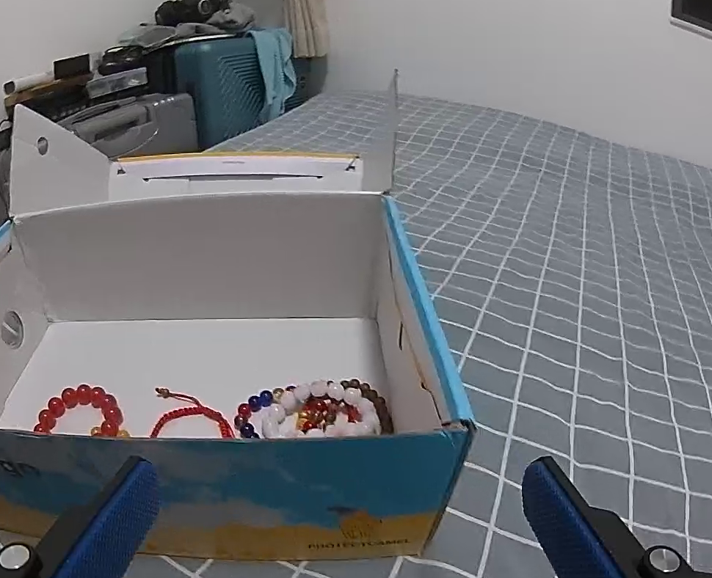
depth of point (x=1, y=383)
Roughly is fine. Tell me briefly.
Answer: Point (x=1, y=383) sits 29 centimeters from the camera.
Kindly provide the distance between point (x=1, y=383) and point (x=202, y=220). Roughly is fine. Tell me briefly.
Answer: The straight-line distance between point (x=1, y=383) and point (x=202, y=220) is 22 centimeters.
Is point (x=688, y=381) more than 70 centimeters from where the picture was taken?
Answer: no
